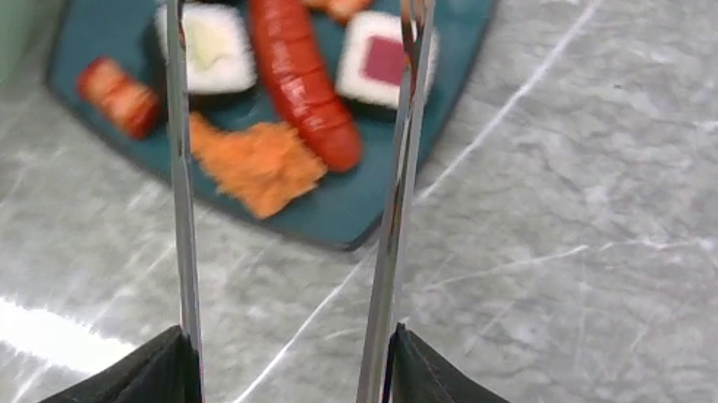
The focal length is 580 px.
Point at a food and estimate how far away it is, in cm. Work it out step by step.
Pixel: (299, 71)
Opposite edges: (265, 89), (325, 64)
Size in pixels = √((325 − 265)² + (89 − 64)²) = 65 px
True size ≈ 2.9 cm
Depth = focal length × true size / size in pixels = 580 × 2.9 / 65 = 25.9 cm
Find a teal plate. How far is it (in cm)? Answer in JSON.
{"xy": [107, 28], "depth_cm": 26.7}
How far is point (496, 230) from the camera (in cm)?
30.8
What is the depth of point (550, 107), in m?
0.309
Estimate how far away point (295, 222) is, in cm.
27.6
